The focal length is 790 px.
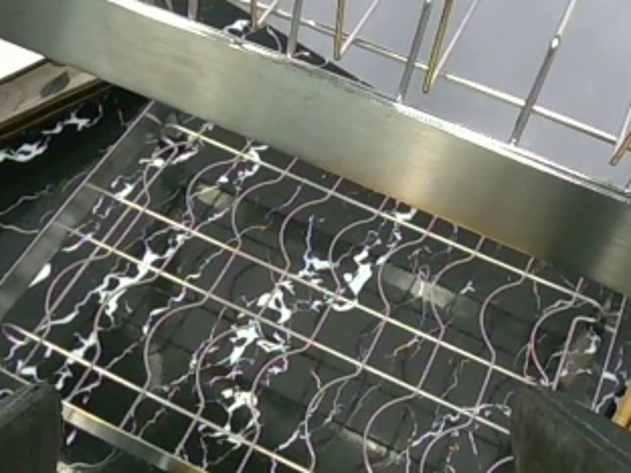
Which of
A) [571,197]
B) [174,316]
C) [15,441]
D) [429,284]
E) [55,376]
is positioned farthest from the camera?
[429,284]

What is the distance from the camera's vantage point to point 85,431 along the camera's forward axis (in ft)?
1.530

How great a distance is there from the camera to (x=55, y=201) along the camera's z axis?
24.66 inches

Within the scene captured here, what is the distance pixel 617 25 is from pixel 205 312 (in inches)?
13.78

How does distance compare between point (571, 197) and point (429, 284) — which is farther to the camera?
point (429, 284)

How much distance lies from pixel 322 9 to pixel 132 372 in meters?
0.373

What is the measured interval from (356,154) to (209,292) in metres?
0.398

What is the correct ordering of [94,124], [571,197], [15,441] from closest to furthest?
[15,441], [571,197], [94,124]

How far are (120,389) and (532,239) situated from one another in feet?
1.297

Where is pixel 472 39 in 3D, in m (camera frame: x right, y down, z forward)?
(0.123, -0.154, 0.641)

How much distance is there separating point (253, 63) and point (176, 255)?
1.379ft

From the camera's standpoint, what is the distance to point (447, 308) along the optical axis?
602 millimetres

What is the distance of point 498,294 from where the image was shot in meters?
0.614

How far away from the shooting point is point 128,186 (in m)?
0.643

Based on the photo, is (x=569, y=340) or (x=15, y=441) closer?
(x=15, y=441)

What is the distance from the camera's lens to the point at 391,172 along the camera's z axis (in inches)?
8.12

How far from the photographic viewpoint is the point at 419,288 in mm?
610

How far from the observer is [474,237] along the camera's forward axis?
64.5cm

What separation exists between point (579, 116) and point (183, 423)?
377mm

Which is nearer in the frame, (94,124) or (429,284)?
(429,284)

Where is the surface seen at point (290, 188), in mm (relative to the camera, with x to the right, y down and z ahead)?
(-21, -38, 658)

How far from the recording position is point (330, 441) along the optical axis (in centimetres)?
52.6

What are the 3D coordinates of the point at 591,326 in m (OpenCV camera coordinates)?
(0.209, 0.069, 0.601)
